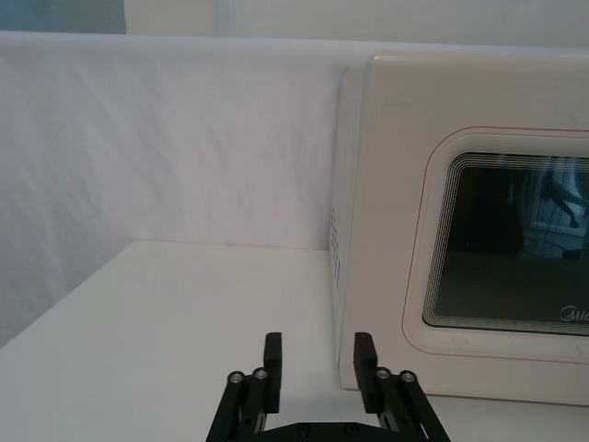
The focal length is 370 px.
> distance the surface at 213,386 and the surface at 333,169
Roughly 32.4 centimetres in a straight line.
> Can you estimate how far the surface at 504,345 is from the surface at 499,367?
1.9 centimetres
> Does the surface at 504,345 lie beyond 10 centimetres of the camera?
Yes.
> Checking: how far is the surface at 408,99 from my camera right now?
Around 20.2 centimetres.
